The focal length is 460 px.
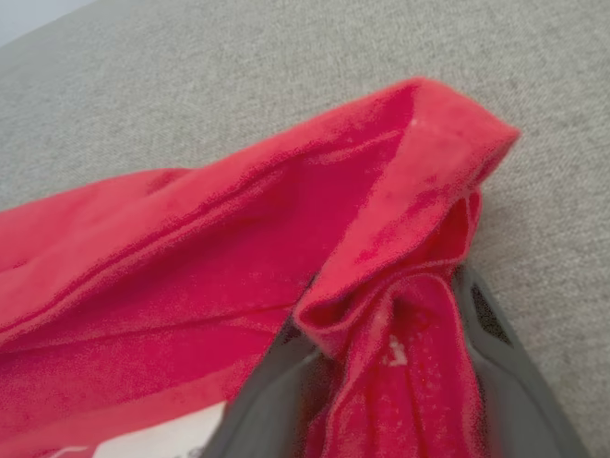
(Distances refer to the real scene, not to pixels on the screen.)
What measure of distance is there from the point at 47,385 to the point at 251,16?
0.154 meters

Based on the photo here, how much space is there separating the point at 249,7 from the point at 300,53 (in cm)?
5.7

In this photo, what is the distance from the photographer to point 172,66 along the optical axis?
20.3 centimetres

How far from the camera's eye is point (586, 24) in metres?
0.118

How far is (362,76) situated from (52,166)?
4.83 inches

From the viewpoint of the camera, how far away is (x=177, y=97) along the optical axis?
0.606 feet

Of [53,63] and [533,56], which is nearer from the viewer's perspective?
[533,56]

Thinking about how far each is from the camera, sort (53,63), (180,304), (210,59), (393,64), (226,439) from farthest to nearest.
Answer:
(53,63)
(210,59)
(393,64)
(180,304)
(226,439)

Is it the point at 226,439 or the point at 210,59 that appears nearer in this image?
the point at 226,439

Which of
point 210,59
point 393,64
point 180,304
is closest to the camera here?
point 180,304

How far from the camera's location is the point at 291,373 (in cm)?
8.0

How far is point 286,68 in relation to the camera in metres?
0.165

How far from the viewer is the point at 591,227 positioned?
3.41 inches

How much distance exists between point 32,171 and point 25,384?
0.099 meters

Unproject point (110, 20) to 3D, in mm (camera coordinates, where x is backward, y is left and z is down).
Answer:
(-280, 101, -111)

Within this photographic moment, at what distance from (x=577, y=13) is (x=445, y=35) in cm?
3.9

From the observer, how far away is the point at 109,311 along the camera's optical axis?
12.2 cm

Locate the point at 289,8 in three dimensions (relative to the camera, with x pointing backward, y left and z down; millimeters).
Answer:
(-192, 5, -87)

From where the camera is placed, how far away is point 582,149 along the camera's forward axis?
9.7 cm

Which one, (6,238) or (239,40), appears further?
(239,40)

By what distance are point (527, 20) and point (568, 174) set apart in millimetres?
60

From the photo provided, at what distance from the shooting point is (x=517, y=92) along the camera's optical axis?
0.376ft

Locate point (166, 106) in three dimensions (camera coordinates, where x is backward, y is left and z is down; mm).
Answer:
(-184, 48, -44)
